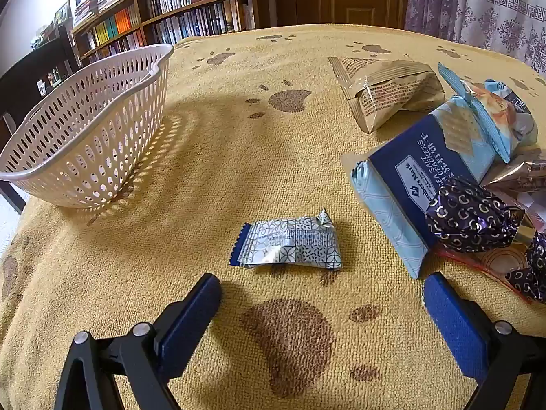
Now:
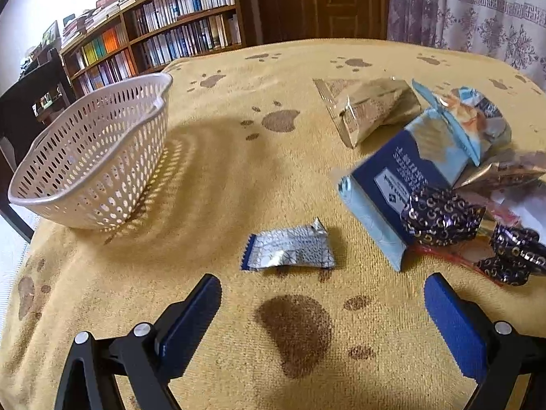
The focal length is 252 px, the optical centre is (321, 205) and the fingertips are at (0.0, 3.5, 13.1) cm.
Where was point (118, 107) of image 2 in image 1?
[117, 80]
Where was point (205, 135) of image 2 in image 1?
[206, 111]
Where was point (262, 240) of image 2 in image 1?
[257, 231]
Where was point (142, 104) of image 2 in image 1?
[141, 75]
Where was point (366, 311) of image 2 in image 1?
[375, 324]
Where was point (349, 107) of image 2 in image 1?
[367, 88]
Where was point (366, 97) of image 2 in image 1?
[387, 78]
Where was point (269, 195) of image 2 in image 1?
[270, 179]
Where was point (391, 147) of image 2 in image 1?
[415, 133]
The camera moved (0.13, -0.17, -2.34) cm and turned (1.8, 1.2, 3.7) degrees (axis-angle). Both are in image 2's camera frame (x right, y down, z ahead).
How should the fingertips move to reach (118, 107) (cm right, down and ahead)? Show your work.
In image 1: (117, 80)
Lens distortion: too large to triangulate
Depth by eye ≈ 19.0 cm
Right of the camera ≈ -22.0 cm
Down from the camera ≈ -10.6 cm
Offset = (right, down, depth) − fingertips = (-22.0, -10.6, 19.0) − (0.0, 3.5, 13.1) = (-22.0, -14.1, 5.9) cm
Would closing now pinch that exact spot? no
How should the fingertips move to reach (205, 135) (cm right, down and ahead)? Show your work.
In image 1: (206, 111)
Lens distortion: too large to triangulate
Depth by eye ≈ 22.3 cm
Right of the camera ≈ -11.5 cm
Down from the camera ≈ -6.9 cm
Offset = (right, down, depth) − fingertips = (-11.5, -6.9, 22.3) − (0.0, 3.5, 13.1) = (-11.5, -10.4, 9.2) cm
Would closing now pinch that exact spot? no
